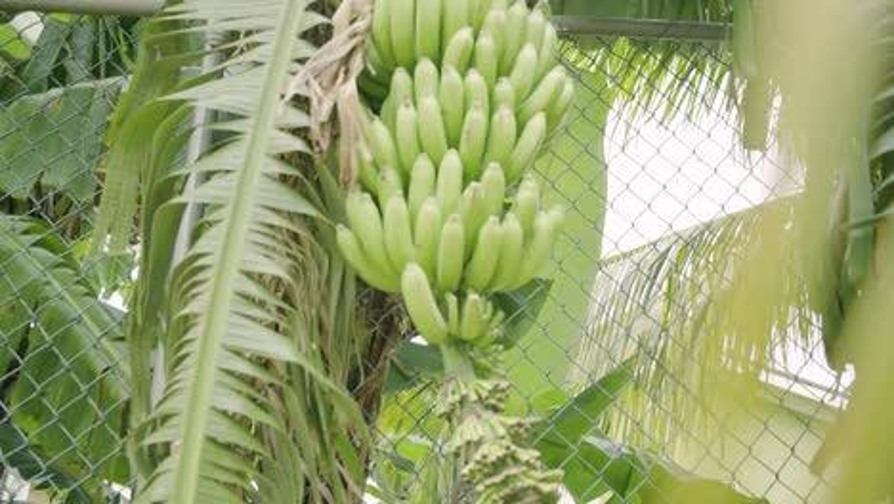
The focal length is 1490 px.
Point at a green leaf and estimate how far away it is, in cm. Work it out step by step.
Location: (585, 409)
Endpoints: (539, 445), (635, 361)
Apparent span = sqrt((635 - 539)**2 + (445 - 361)**2) = 128 px
Physical span ~ 31.1 cm
Distance from the camera = focal length * physical span / apparent span = 1490 * 31.1 / 128 = 362.0 cm
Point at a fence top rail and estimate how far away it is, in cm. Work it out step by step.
Location: (642, 27)
Endpoints: (553, 21), (730, 33)
Apparent span = sqrt((730 - 553)**2 + (33 - 21)**2) = 177 px
Physical span ~ 37.3 cm
Distance from the camera = focal length * physical span / apparent span = 1490 * 37.3 / 177 = 314.0 cm
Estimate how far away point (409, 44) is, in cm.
237.2
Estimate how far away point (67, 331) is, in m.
3.15
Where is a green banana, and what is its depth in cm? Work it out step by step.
Location: (369, 230)
Endpoints: (352, 191), (386, 275)
Apparent span = sqrt((386 - 352)**2 + (275 - 191)**2) = 91 px
Physical span ~ 13.6 cm
Distance from the camera = focal length * physical span / apparent span = 1490 * 13.6 / 91 = 222.7 cm
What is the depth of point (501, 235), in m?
2.17
